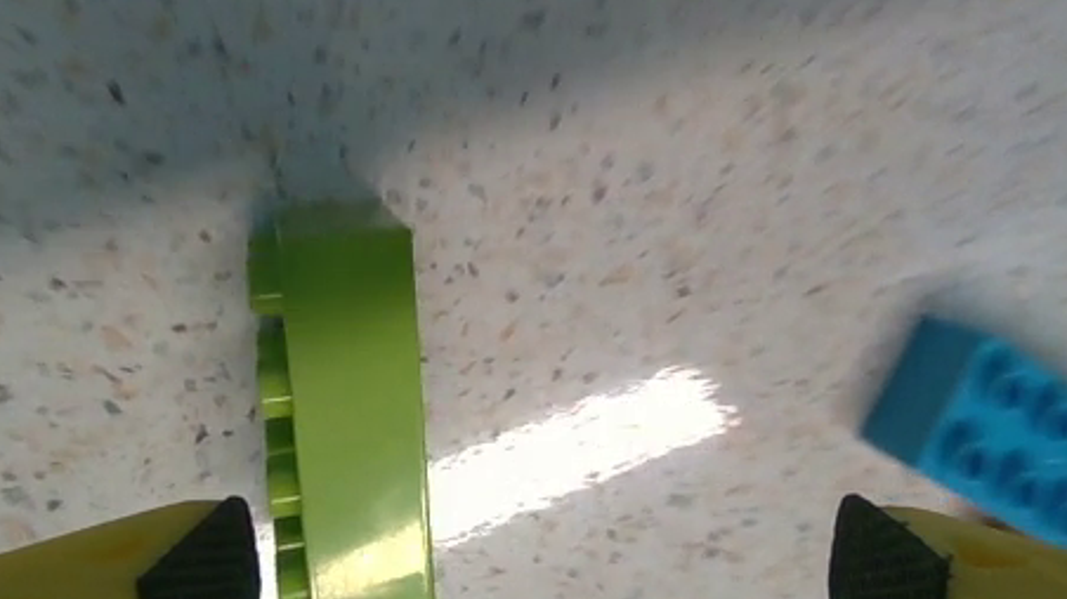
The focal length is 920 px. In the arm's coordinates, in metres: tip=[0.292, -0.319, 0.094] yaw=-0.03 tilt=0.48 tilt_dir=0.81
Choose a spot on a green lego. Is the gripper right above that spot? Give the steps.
Green lego: at (331, 267)
Where the gripper would land: (442, 405)
Offset right in the image ≈ -0.016 m
Offset up in the image ≈ 0.022 m
Image right, in the arm's axes = (cos(yaw), sin(yaw)) = (cos(-0.03), sin(-0.03)) = (1.000, -0.030)
Image up, in the arm's axes = (-sin(yaw), cos(yaw)) = (0.030, 1.000)
Move = offset right * image right + offset up * image up = -0.016 * (1.000, -0.030) + 0.022 * (0.030, 1.000) = (-0.015, 0.022) m
New position = tip + move = (0.292, -0.319) + (-0.015, 0.022) = (0.277, -0.297) m
Distance to move = sqrt((-0.015)^2 + 0.022^2) = 0.027 m
Lined up (within 0.02 m)? 0.027 >= 0.02, so no
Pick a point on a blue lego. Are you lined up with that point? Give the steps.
Blue lego: at (971, 413)
Where the gripper would land: (442, 405)
Offset right in the image ≈ 0.112 m
Offset up in the image ≈ -0.018 m
Image right, in the arm's axes = (cos(yaw), sin(yaw)) = (cos(-0.03), sin(-0.03)) = (1.000, -0.030)
Image up, in the arm's axes = (-sin(yaw), cos(yaw)) = (0.030, 1.000)
Move = offset right * image right + offset up * image up = 0.112 * (1.000, -0.030) + (-0.018) * (0.030, 1.000) = (0.111, -0.021) m
New position = tip + move = (0.292, -0.319) + (0.111, -0.021) = (0.403, -0.340) m
Distance to move = sqrt(0.111^2 + (-0.021)^2) = 0.113 m
Lined up (within 0.02 m)? 0.113 >= 0.02, so no
